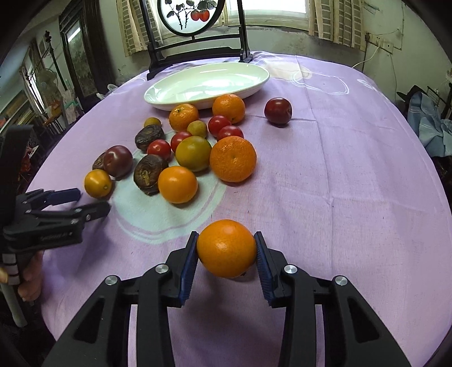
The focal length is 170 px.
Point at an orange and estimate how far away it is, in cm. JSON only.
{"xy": [226, 250], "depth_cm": 9.4}
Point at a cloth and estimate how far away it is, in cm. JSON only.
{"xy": [344, 191], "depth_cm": 14.8}
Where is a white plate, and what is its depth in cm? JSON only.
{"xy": [197, 85], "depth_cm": 33.7}
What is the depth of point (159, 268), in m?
0.074
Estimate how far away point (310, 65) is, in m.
0.377
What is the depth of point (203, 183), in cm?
17.6
